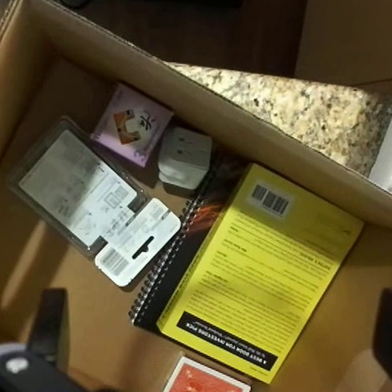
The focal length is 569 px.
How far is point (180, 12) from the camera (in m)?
1.40
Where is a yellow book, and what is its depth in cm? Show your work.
Pixel: (260, 272)
Endpoints: (203, 242), (314, 308)
Apparent span = sqrt((314 - 203)^2 + (308 - 242)^2) = 129 px
Actual span ≈ 14.5 cm
Distance = focal length * actual span / apparent span = 569 * 14.5 / 129 = 64.0 cm
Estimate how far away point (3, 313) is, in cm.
66.1
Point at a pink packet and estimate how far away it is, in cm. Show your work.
Pixel: (132, 124)
Endpoints: (104, 111), (158, 140)
Apparent span = sqrt((158 - 104)^2 + (140 - 111)^2) = 61 px
Actual span ≈ 6.0 cm
Distance = focal length * actual span / apparent span = 569 * 6.0 / 61 = 56.0 cm
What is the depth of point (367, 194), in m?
0.43
